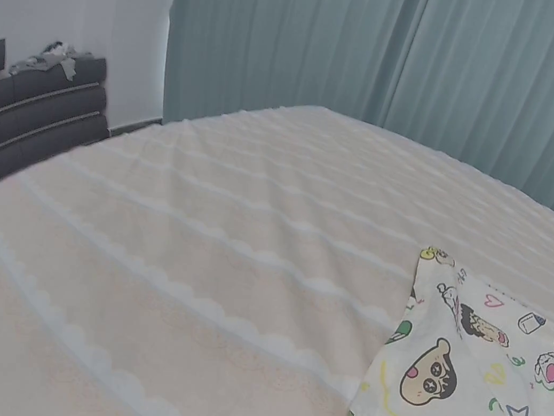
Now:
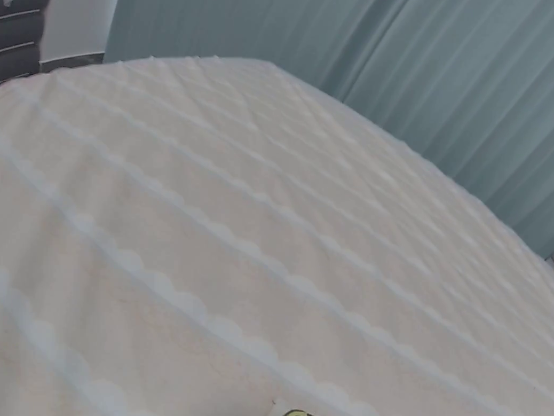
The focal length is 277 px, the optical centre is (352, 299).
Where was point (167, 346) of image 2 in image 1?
[365, 234]
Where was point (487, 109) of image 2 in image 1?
[503, 110]
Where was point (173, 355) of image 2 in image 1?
[370, 237]
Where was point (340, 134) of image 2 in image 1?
[396, 151]
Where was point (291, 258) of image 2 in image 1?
[403, 210]
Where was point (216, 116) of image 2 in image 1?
[320, 146]
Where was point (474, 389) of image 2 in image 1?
[527, 276]
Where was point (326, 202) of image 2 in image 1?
[408, 188]
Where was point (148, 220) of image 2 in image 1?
[326, 192]
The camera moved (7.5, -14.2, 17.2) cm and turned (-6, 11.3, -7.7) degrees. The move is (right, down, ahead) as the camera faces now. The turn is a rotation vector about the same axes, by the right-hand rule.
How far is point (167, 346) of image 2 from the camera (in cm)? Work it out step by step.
Match in image 1: (365, 234)
Lens distortion: too large to triangulate
Estimated depth ≈ 14.5 cm
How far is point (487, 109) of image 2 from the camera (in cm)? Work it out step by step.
Match in image 1: (503, 110)
Lens distortion: too large to triangulate
Estimated depth ≈ 94.2 cm
